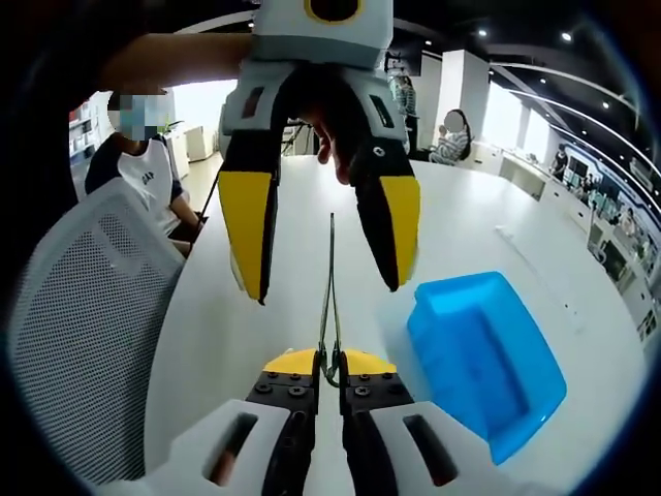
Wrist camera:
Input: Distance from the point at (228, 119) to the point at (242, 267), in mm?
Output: 66
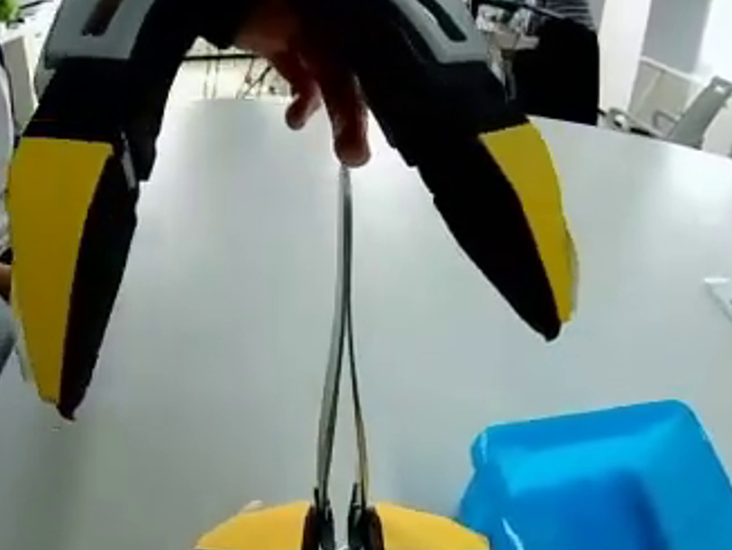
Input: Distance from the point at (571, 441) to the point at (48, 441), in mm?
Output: 256
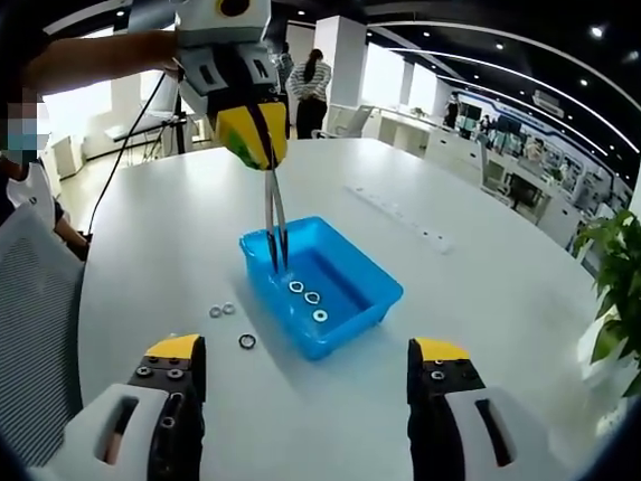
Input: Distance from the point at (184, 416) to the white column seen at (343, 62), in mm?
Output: 4667
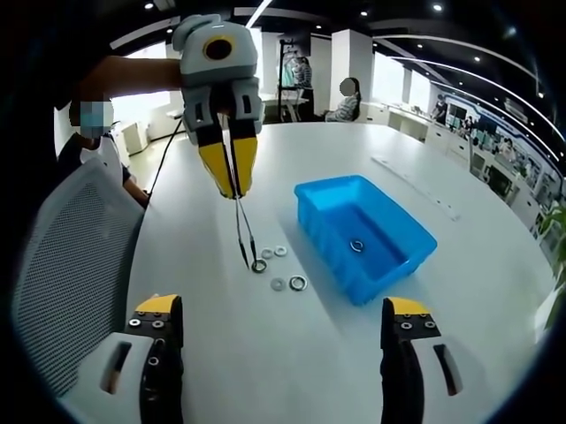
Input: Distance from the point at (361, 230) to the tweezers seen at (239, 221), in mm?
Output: 179
